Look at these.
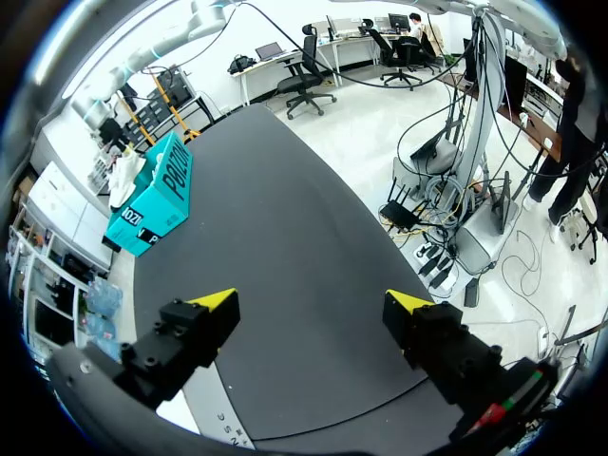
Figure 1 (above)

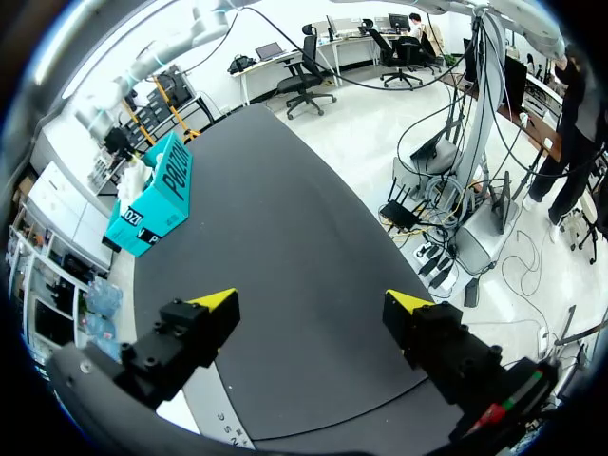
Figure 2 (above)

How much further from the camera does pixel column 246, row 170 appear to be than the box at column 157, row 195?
0.141 m
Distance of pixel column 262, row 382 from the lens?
0.250 m
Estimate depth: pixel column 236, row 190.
0.512 m
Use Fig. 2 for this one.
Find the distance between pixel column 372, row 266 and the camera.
0.317 m
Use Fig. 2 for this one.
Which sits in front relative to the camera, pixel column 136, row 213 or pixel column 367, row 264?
pixel column 367, row 264
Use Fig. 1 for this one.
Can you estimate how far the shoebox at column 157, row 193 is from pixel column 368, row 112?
2.192 m
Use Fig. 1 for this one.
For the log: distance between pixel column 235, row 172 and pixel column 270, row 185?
0.161 m
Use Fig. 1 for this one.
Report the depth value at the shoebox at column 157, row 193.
0.408 m
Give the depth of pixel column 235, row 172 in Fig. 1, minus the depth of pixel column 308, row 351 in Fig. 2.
0.295 m
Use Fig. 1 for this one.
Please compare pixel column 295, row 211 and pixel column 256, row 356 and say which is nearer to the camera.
pixel column 256, row 356
